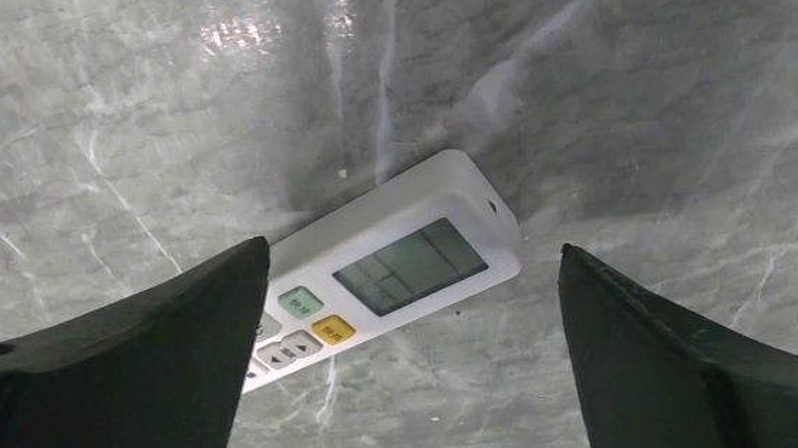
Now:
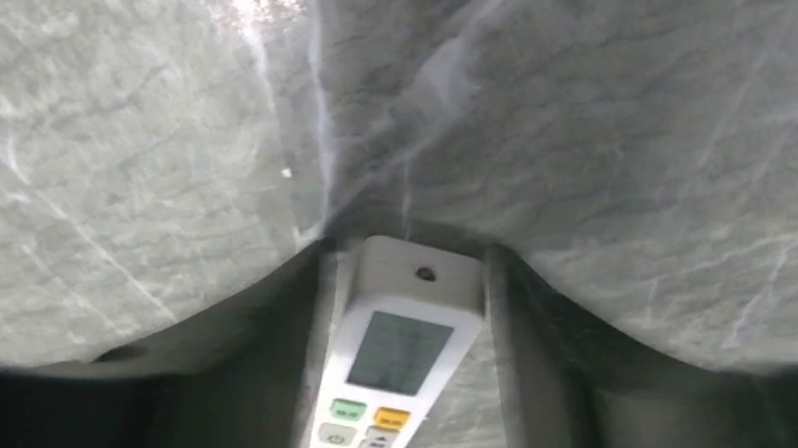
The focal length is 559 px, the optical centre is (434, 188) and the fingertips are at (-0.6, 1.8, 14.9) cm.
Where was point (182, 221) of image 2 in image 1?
[239, 215]
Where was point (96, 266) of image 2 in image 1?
[147, 257]
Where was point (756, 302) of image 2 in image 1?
[746, 307]
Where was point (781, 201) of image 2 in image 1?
[771, 214]
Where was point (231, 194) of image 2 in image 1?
[288, 191]
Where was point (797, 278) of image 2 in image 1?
[782, 286]
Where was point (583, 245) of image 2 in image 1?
[599, 248]
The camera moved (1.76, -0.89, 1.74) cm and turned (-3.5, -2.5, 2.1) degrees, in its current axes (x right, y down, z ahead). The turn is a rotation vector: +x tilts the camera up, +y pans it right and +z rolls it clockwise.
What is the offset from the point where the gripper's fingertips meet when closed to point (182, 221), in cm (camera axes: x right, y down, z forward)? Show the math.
Same point in image 1: (239, 215)
Lens distortion: small
With the camera's turn undone = (239, 215) rotated by (3.5, 2.5, -2.1) degrees = (267, 187)
Disparity in x = 267 - 182 = 85 px
Pixels from centre = 267 - 434 = -167 px
Depth = (focal length × move right - pixels from centre × move ahead) / disparity = (559 × 1.76 - (-167) × 1.74) / 85 = (983.84 - (-290.58)) / 85 = 1274.42 / 85 = 15.0 cm
Right of the camera = (x - centre x) × depth / focal length = (182 - 434) × 15.0 / 559 = -6.8 cm
Down from the camera = (y - centre y) × depth / focal length = (221 - 188) × 15.0 / 559 = 0.9 cm
From the fingertips = (right, down, depth) - fingertips = (-6.8, 0.9, 15.0) - (-0.6, 1.8, 14.9) = (-6.2, -0.9, 0.1) cm
Between the fingers? no
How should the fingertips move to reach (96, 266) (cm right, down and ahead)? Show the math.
Same point in image 1: (147, 257)
Lens distortion: small
With the camera's turn undone = (147, 257) rotated by (3.5, 2.5, -2.1) degrees = (181, 231)
Disparity in x = 181 - 96 = 85 px
Pixels from centre = 181 - 434 = -253 px
Depth = (focal length × move right - pixels from centre × move ahead) / disparity = (559 × 1.76 - (-253) × 1.74) / 85 = (983.84 - (-440.22)) / 85 = 1424.06 / 85 = 16.8 cm
Right of the camera ≈ -10.4 cm
Down from the camera ≈ 2.4 cm
From the fingertips = (right, down, depth) - fingertips = (-10.4, 2.4, 16.8) - (-0.6, 1.8, 14.9) = (-9.8, 0.6, 1.9) cm
Between the fingers? no
